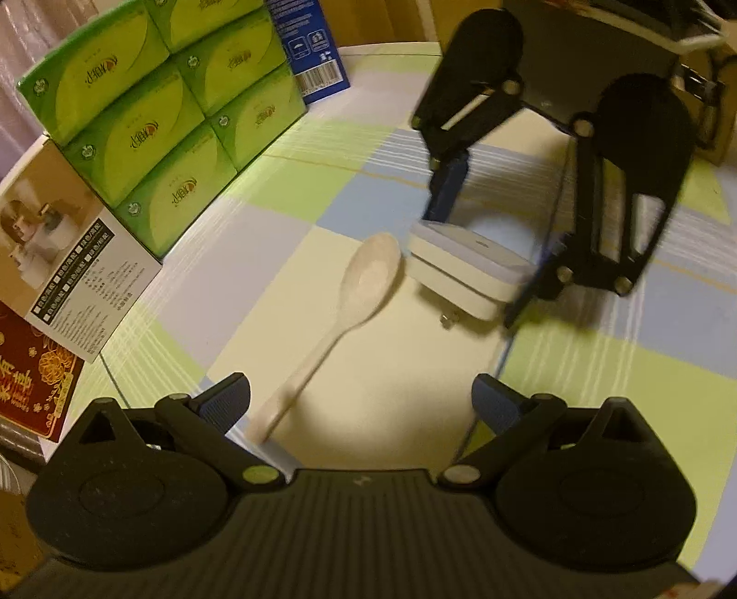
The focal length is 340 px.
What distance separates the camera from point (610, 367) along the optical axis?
0.497 ft

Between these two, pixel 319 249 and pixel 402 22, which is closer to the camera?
pixel 319 249

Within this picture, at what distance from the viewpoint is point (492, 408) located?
113 millimetres

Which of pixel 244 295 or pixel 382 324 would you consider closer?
pixel 382 324

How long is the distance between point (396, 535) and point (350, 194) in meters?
0.267

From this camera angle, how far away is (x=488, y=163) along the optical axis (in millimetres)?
261

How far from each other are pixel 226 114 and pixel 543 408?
37.1 centimetres

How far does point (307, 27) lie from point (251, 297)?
34.5 cm

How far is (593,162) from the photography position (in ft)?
0.358

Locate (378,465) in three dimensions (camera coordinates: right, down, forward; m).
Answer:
(0.008, 0.089, 0.162)

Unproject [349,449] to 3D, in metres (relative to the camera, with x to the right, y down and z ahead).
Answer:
(-0.007, 0.083, 0.171)

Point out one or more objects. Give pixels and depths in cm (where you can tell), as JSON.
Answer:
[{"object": "printed photograph", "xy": [48, 234]}, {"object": "blue box", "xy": [308, 50], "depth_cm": 35.8}]

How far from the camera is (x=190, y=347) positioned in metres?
0.239

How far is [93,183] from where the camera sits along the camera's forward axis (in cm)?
21.9

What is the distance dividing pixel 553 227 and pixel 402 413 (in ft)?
0.528

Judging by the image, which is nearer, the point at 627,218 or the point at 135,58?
the point at 627,218

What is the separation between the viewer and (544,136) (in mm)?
264

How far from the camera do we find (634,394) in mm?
138
